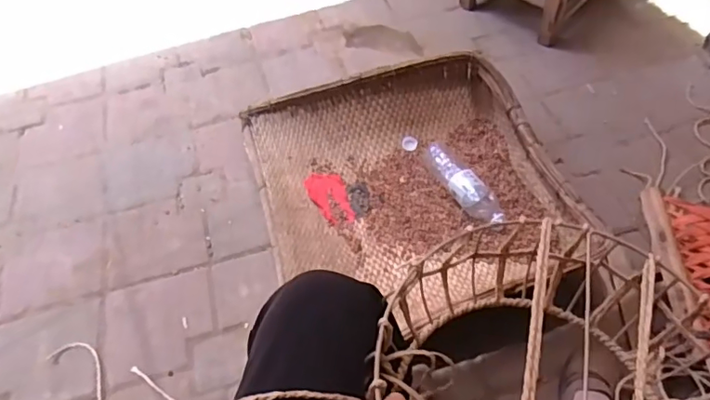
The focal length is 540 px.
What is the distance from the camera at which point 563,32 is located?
1.480 metres

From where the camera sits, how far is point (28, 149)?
134.6cm

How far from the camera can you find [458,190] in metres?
1.050

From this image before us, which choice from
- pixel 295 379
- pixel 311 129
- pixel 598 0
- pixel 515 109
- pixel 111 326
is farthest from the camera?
pixel 598 0

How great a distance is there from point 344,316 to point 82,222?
91.8cm

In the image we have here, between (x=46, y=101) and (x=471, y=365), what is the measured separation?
1.270 metres

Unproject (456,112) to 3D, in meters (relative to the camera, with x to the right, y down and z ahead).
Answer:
(0.231, -0.199, 1.226)

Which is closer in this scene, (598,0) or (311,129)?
(311,129)

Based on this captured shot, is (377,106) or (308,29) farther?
(308,29)

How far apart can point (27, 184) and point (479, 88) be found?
41.80 inches

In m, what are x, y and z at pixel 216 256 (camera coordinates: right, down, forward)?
(-0.277, 0.112, 1.084)

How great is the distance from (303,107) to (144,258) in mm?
469

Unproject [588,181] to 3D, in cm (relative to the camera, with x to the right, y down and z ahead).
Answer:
(49.2, -3.8, 113.1)

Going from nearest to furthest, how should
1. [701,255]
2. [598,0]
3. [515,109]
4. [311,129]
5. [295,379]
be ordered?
[295,379]
[701,255]
[515,109]
[311,129]
[598,0]

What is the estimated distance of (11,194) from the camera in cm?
124.9

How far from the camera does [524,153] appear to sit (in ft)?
3.576

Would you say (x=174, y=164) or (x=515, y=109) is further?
(x=174, y=164)

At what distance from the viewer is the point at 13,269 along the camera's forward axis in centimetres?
111.4

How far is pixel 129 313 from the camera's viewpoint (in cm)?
100.1

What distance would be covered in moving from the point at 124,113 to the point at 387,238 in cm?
79.7

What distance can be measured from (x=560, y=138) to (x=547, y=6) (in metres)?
0.368

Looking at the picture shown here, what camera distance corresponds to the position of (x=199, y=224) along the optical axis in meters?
1.147

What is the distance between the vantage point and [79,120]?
54.74 inches
